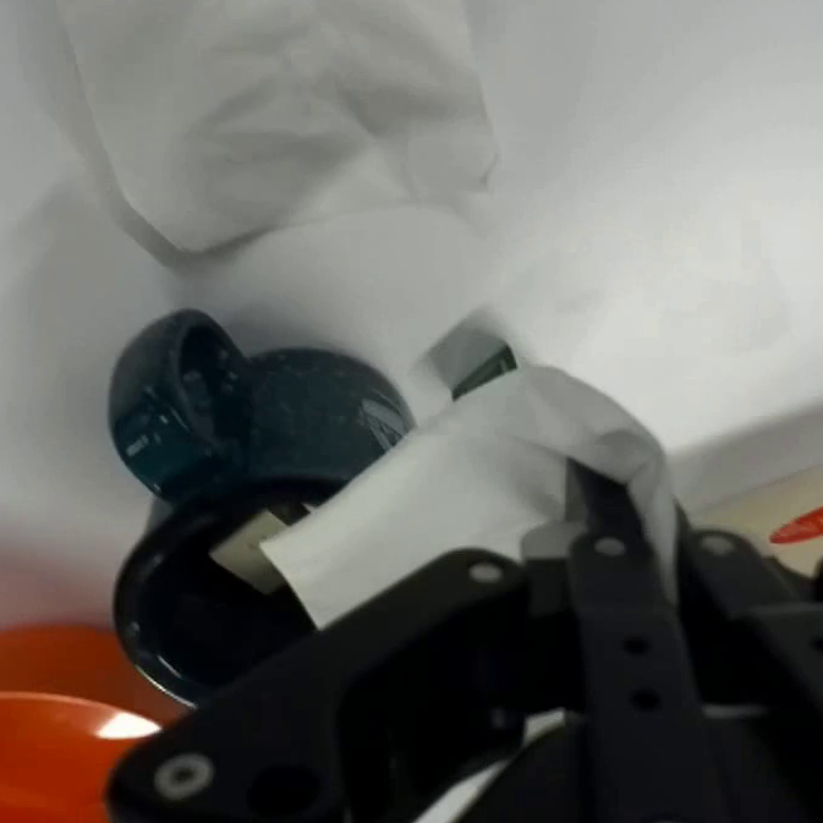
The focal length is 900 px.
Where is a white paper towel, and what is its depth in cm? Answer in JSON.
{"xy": [281, 82], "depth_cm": 28.6}
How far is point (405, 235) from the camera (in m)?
0.316
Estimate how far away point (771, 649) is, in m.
0.097
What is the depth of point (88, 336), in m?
0.322
